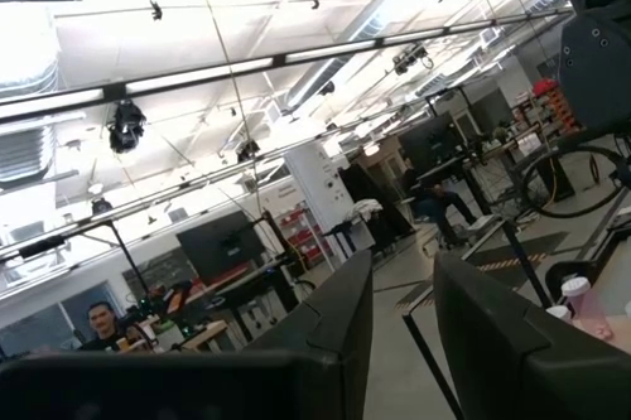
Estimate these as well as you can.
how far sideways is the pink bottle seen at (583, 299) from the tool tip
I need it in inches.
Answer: Right 9 inches
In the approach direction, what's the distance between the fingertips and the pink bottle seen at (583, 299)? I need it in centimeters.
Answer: 28 centimeters
